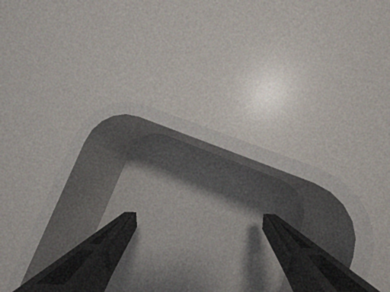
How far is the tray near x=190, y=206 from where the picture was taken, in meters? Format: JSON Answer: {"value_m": 0.121}
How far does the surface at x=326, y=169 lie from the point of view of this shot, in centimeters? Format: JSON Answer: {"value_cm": 11.5}
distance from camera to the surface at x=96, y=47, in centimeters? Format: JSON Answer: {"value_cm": 14.9}
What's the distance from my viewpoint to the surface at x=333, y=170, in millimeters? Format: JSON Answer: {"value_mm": 115}
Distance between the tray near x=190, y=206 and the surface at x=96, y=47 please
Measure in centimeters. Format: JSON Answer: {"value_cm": 13.6}
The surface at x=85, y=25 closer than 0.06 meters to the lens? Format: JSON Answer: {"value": false}
